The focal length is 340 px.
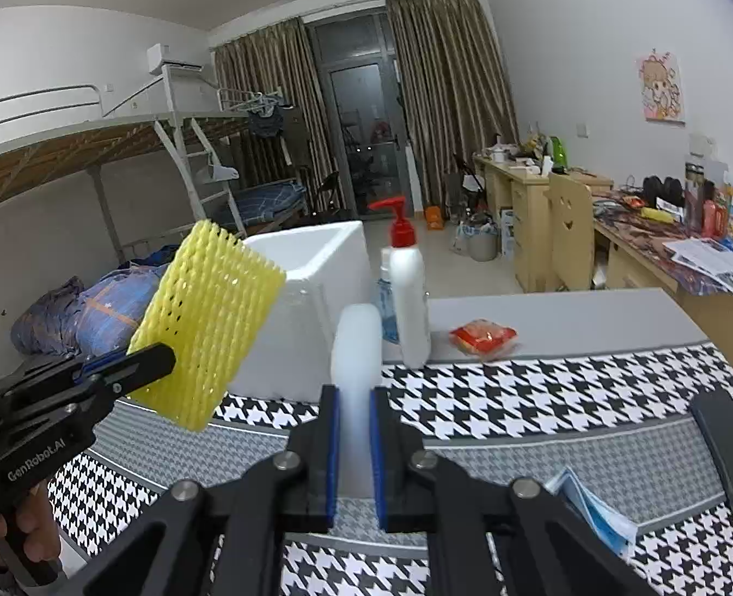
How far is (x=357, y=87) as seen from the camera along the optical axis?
11.014 feet

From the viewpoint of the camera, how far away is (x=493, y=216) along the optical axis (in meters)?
2.590

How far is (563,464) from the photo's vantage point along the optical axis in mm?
235

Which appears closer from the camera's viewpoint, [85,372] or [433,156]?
[85,372]

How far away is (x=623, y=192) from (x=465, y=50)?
2.840 m

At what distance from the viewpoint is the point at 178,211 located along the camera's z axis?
285.7 centimetres

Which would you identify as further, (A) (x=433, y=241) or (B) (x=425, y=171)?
(B) (x=425, y=171)

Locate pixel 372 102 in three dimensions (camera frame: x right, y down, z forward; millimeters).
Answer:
(92, -2284, 3423)

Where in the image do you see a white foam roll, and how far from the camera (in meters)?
(355,353), 0.134 meters

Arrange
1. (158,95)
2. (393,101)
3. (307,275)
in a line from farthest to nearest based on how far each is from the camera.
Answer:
(393,101) → (158,95) → (307,275)

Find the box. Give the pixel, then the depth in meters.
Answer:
(314, 276), 0.289 meters

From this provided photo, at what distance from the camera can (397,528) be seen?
0.212 feet

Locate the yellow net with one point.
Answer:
(206, 331)

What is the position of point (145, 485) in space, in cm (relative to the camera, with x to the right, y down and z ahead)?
(-24.6, 20.8, 26.9)

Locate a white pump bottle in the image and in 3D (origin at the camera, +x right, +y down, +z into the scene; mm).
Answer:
[408, 298], at (45, 0, 357)

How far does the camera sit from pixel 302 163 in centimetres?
345.8

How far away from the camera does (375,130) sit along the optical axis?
11.739ft

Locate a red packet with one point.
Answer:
(484, 336)

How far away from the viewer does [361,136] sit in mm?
3637

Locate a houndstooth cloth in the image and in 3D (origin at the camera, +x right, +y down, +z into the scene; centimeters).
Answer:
(544, 408), at (18.8, 11.3, 30.1)

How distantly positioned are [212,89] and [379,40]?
2.114m

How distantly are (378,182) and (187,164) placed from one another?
258.0 cm

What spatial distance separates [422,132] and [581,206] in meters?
2.885
